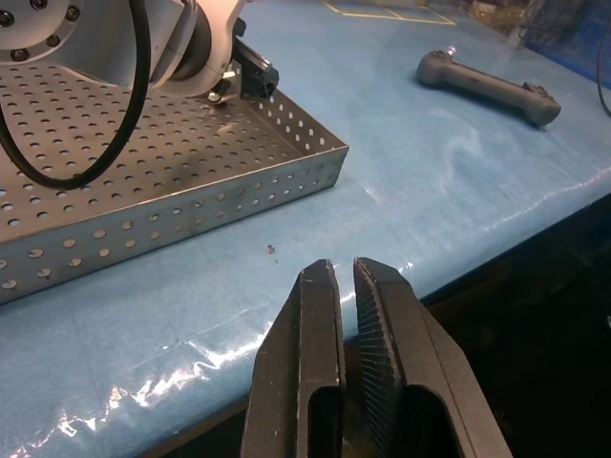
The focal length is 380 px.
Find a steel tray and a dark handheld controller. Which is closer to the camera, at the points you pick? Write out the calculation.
Steel tray: at (200, 166), depth ≈ 30.6 cm
Dark handheld controller: at (437, 69), depth ≈ 55.6 cm
Comparison: 30.6 < 55.6
Answer: steel tray
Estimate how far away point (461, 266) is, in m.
0.314
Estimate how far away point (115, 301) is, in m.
0.212
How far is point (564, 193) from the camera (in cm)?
44.1
